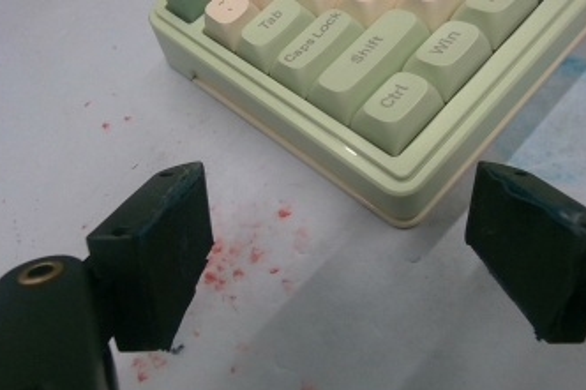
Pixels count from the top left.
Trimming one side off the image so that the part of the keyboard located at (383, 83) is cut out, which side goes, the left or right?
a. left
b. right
b
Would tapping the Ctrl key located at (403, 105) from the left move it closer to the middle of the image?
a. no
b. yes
a
